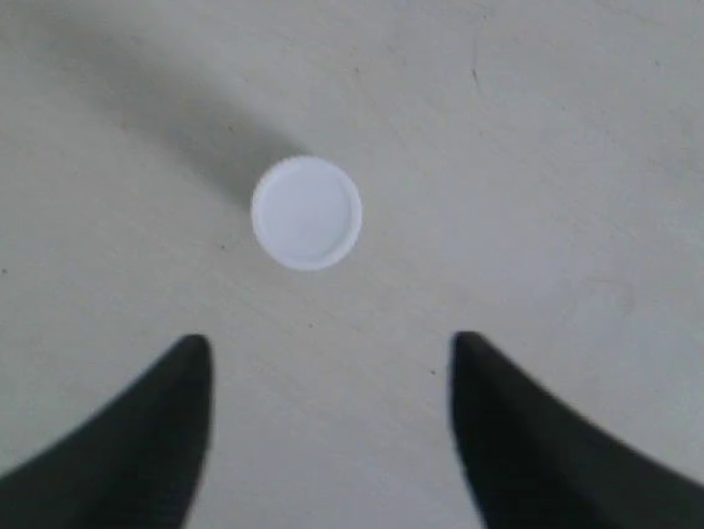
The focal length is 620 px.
Question: Would you mind estimating how wide the bottle at pixel (306, 212) is, in inches?
Answer: 1.4

Question: What's the range from the camera to the desk at pixel (564, 124), in inches?
Answer: 10.5

